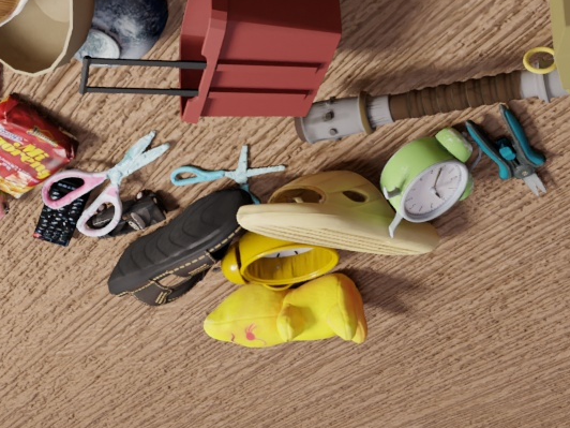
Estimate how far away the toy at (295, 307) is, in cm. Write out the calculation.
Opposite edges: (204, 319), (365, 313)
Real size across the line of sight ≈ 20.1 cm
Apparent size = √((365 − 204)² + (319 − 313)²) = 161 px
Focal length ≈ 980 px
Distance = focal length × real size ÷ apparent size = 980 × 20.1 ÷ 161 = 122.3 cm
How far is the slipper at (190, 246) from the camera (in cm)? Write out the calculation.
Opposite edges: (110, 293), (254, 199)
Real size across the line of sight ≈ 19.8 cm
Apparent size = √((254 − 110)² + (293 − 199)²) = 172 px
Distance = focal length × real size ÷ apparent size = 980 × 19.8 ÷ 172 = 112.8 cm
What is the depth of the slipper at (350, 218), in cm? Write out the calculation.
Opposite edges: (237, 210), (439, 242)
Real size across the line of sight ≈ 21.5 cm
Apparent size = √((439 − 237)² + (242 − 210)²) = 205 px
Distance = focal length × real size ÷ apparent size = 980 × 21.5 ÷ 205 = 102.8 cm
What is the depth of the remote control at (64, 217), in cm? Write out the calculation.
Opposite edges: (74, 177), (49, 242)
Real size across the line of sight ≈ 8.2 cm
Apparent size = √((74 − 49)² + (242 − 177)²) = 70 px
Distance = focal length × real size ÷ apparent size = 980 × 8.2 ÷ 70 = 114.8 cm
